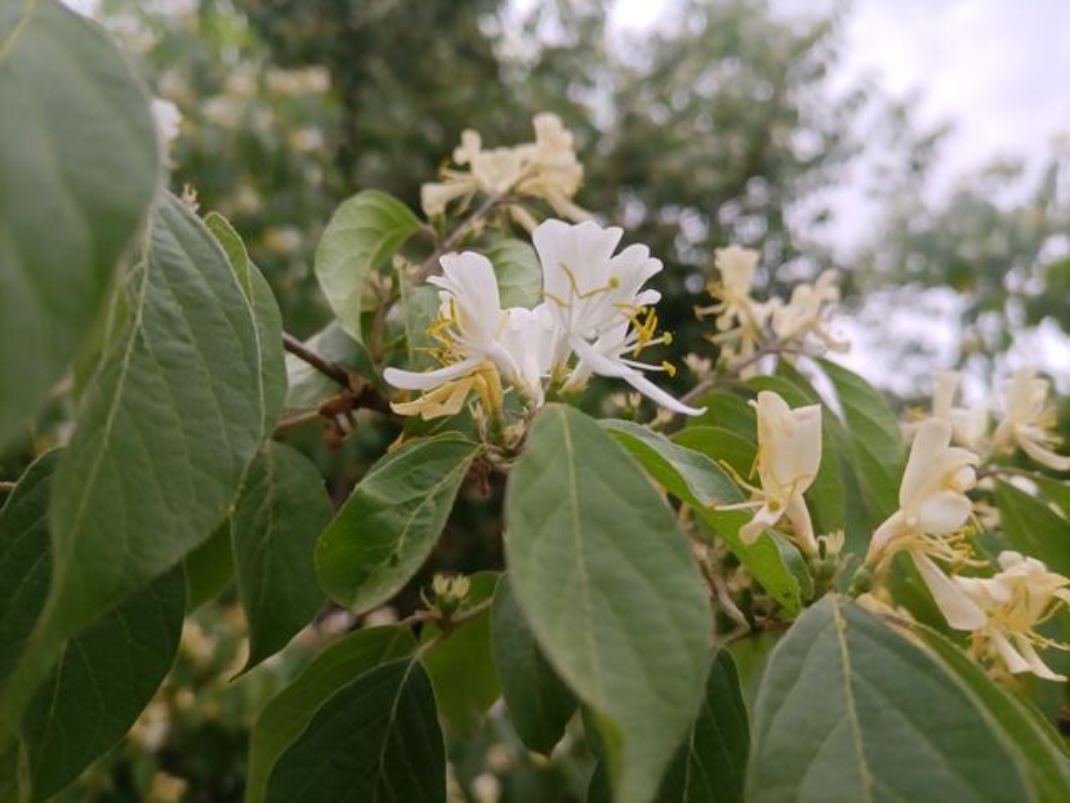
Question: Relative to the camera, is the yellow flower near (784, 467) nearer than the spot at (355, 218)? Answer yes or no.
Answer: Yes.

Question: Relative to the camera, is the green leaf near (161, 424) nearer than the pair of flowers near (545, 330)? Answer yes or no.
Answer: Yes.

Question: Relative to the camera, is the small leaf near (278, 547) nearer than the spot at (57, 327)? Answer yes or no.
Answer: No.

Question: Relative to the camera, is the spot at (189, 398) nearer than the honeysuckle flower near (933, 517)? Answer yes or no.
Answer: Yes.

